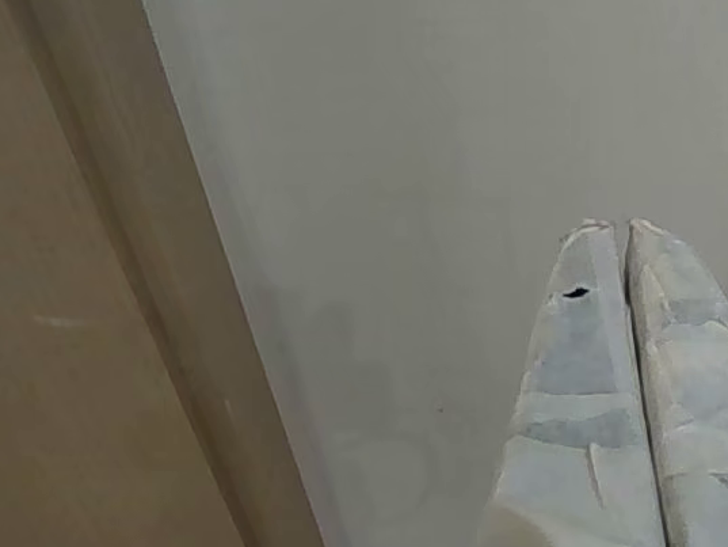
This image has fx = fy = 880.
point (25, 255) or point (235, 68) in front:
Point (25, 255)
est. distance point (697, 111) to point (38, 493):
452 mm
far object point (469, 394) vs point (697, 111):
Point (469, 394)
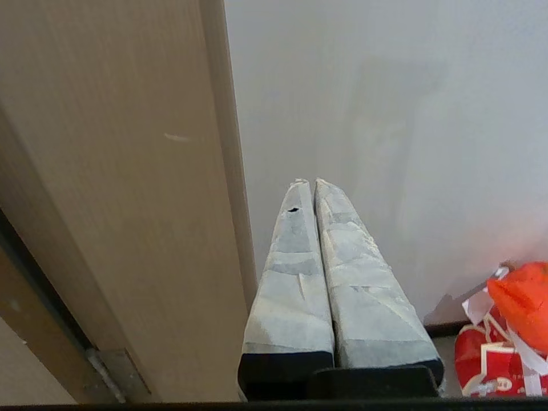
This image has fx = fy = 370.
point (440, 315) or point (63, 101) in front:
Point (63, 101)
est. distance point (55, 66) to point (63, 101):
30 mm
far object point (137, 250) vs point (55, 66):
Point (137, 250)
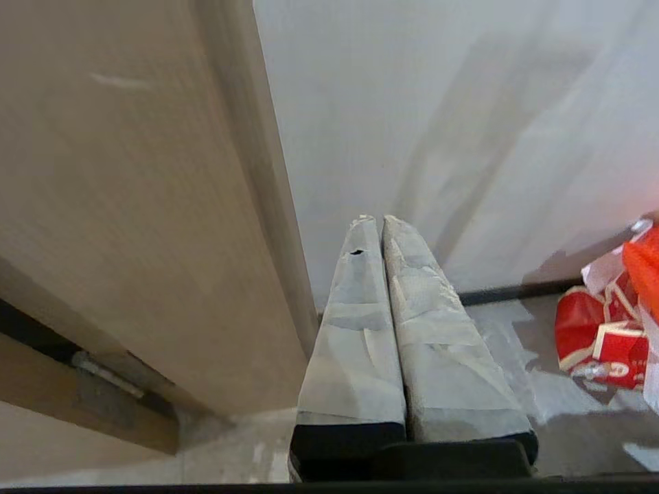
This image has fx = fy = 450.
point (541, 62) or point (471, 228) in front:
Point (541, 62)
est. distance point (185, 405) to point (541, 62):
712 mm
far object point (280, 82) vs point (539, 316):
Point (539, 316)
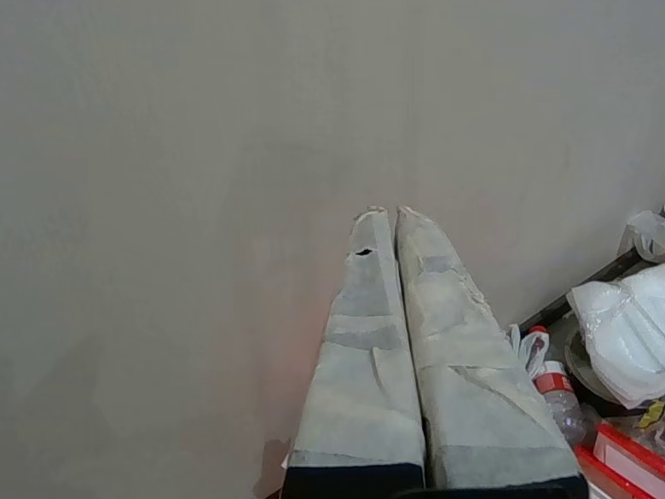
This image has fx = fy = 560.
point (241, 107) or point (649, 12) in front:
Point (241, 107)
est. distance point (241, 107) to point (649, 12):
565 mm
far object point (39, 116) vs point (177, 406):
Point (177, 406)
